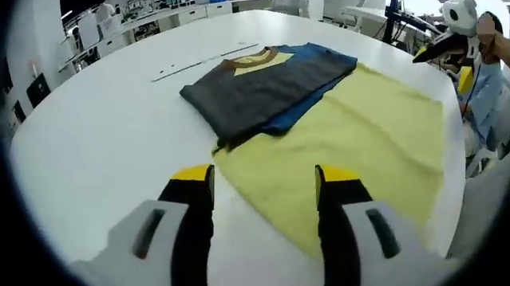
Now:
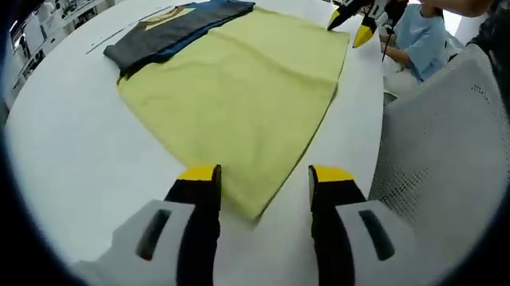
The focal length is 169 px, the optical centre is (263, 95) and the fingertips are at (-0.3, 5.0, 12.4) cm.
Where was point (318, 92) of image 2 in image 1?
[430, 184]
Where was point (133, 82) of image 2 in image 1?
[242, 159]
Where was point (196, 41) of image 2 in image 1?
[313, 109]
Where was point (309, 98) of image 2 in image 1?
[423, 190]
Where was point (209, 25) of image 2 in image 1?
[322, 87]
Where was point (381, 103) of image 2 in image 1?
[463, 181]
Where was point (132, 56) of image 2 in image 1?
[231, 115]
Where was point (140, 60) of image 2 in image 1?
[247, 129]
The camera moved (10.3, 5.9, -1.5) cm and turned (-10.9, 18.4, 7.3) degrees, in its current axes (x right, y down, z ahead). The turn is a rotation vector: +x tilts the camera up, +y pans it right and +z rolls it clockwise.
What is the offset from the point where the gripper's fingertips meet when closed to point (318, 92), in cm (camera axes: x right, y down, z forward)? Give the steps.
Match in image 1: (430, 184)
Lens distortion: too large to triangulate
Depth by eye ≈ 18.9 cm
Right of the camera ≈ 6.5 cm
Down from the camera ≈ -0.3 cm
Offset = (right, down, depth) - fingertips = (6.5, -0.3, 18.9) - (-0.3, 5.0, 12.4) = (6.8, -5.3, 6.5) cm
Between the fingers? no
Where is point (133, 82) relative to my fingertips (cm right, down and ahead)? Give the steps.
Match in image 1: (242, 159)
Lens distortion: too large to triangulate
Depth by eye ≈ 17.2 cm
Right of the camera ≈ -16.9 cm
Down from the camera ≈ -1.7 cm
Offset = (right, down, depth) - fingertips = (-16.9, -1.7, 17.2) - (-0.3, 5.0, 12.4) = (-16.6, -6.7, 4.8) cm
Between the fingers? no
